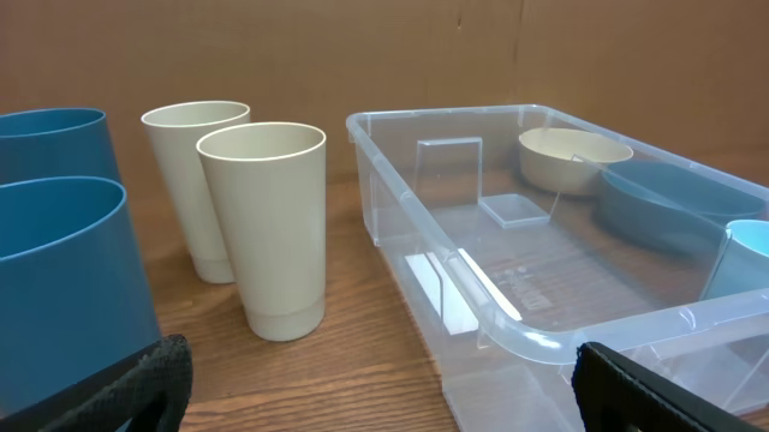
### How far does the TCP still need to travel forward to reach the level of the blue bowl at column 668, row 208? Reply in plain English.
Only counting the approach direction, the blue bowl at column 668, row 208 is forward of the fingertip plane by 26.2 centimetres.

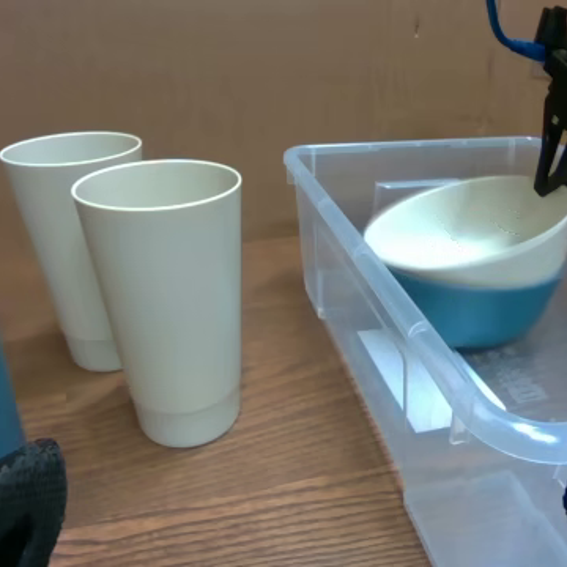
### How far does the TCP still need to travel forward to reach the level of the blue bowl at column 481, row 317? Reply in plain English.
Only counting the approach direction, the blue bowl at column 481, row 317 is forward of the fingertip plane by 26.1 centimetres.

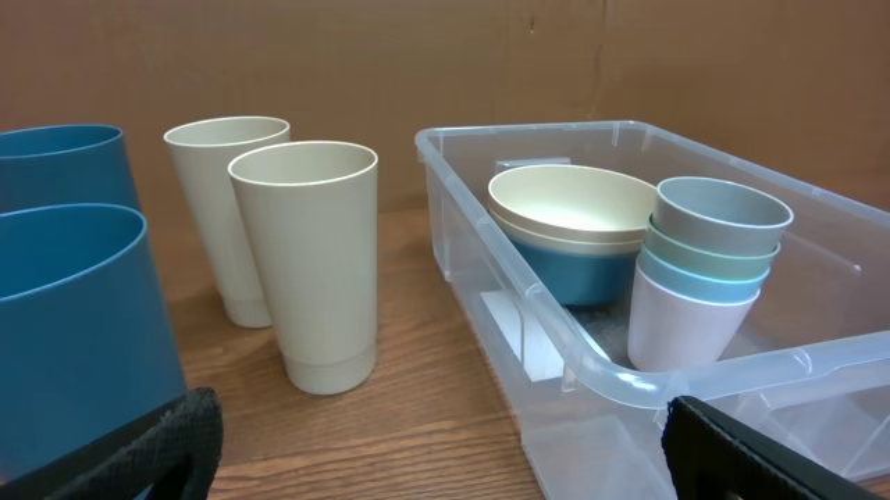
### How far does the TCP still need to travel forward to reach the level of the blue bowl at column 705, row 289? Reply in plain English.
Only counting the approach direction, the blue bowl at column 705, row 289 is forward of the fingertip plane by 16.7 centimetres.

